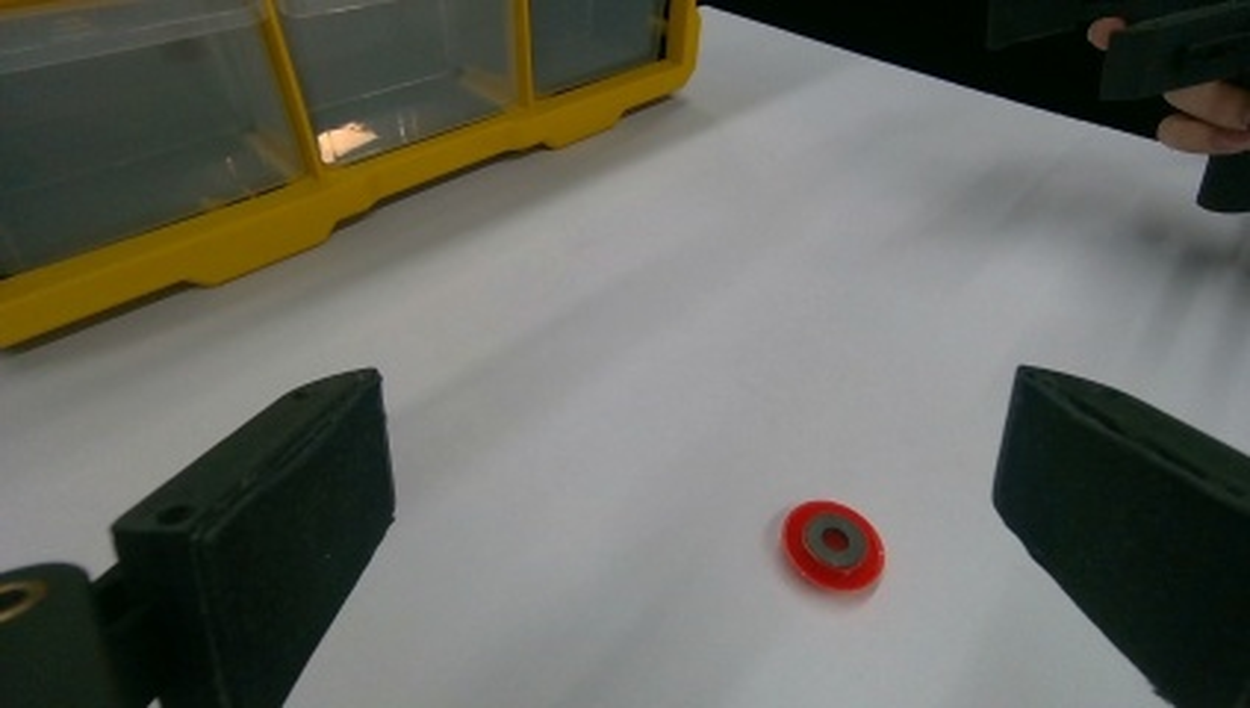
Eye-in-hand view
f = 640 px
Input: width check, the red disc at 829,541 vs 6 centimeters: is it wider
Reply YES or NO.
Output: NO.
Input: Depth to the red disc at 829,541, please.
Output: It's 188 millimeters away.
